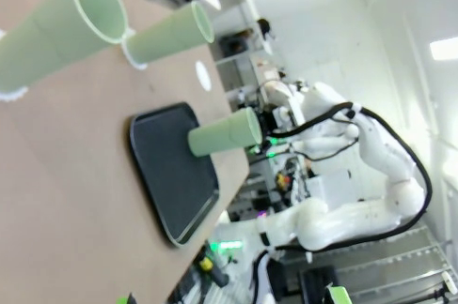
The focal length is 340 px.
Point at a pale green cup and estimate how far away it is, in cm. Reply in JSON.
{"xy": [238, 130], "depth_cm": 76.0}
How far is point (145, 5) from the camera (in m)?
0.776
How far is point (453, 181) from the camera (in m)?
3.494
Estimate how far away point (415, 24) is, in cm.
319.3
